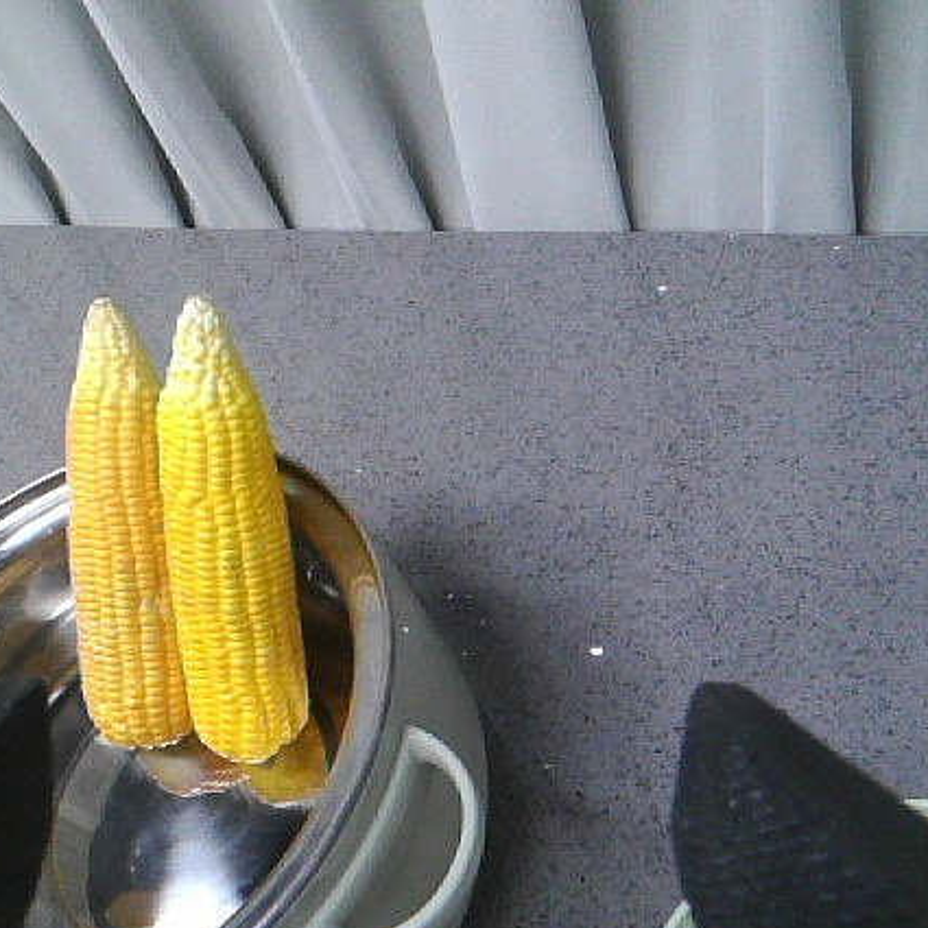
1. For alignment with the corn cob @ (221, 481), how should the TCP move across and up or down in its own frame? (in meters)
0.050 left and 0.060 down
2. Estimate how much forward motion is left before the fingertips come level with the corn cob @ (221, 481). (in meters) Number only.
0.248
